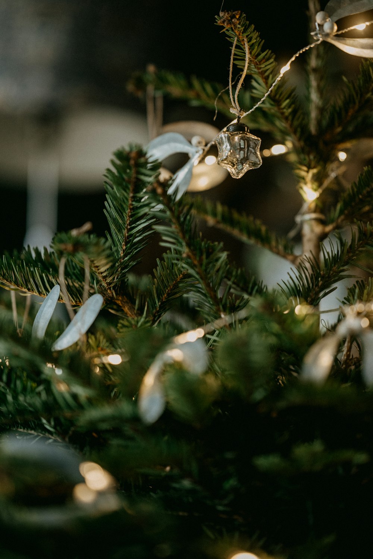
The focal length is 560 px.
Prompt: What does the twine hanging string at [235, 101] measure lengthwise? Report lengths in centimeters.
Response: 6.1

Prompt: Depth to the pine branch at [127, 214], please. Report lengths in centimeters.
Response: 37.3

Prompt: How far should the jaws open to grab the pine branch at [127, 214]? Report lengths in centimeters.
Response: 3.3

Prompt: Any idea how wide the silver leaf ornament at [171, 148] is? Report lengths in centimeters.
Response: 4.6

